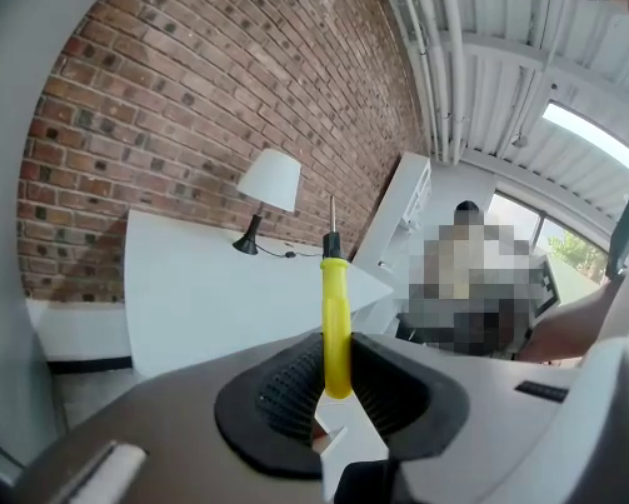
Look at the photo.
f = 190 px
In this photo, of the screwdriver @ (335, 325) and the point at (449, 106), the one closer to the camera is the screwdriver @ (335, 325).
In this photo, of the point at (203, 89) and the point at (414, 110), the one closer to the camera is the point at (203, 89).
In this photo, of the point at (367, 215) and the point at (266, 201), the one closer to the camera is the point at (266, 201).
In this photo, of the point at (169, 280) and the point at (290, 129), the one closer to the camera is the point at (169, 280).
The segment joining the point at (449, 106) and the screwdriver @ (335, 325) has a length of 98.4 inches.
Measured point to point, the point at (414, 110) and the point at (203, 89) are 79.0 inches apart.
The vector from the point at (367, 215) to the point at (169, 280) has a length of 67.5 inches.
